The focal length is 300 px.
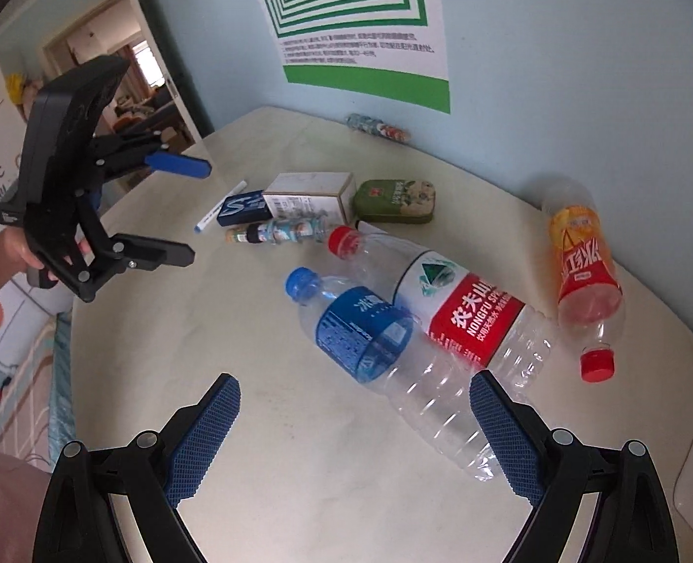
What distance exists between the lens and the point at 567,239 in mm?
219

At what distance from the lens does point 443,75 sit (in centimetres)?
31.0

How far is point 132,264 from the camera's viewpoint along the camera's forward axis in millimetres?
137

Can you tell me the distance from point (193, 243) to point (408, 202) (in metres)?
0.317

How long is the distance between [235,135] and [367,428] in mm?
735

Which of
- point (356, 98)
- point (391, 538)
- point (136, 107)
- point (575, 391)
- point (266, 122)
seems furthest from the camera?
point (136, 107)

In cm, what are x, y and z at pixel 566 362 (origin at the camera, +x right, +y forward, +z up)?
(18.9, 20.2, -6.7)

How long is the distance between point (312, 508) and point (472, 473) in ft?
0.408

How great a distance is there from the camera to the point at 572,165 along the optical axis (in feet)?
0.798

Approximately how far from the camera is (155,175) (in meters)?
0.683

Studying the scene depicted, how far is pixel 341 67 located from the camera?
0.449m

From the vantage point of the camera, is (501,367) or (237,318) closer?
(501,367)

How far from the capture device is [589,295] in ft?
0.589

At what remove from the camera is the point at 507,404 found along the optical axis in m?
0.081

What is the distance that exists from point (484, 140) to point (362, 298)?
11.11 inches

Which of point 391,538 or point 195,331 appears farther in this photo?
point 195,331

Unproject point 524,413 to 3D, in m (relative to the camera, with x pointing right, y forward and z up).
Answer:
(0.055, 0.075, -0.041)

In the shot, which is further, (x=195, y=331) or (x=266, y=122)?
(x=266, y=122)

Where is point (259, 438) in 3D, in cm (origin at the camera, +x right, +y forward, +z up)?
(-7.6, 22.5, -13.3)

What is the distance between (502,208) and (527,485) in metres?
0.337

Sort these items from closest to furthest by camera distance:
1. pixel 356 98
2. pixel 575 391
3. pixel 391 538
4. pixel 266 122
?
pixel 391 538
pixel 575 391
pixel 356 98
pixel 266 122

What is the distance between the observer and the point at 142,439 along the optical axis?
62 mm

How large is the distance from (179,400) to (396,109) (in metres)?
0.503
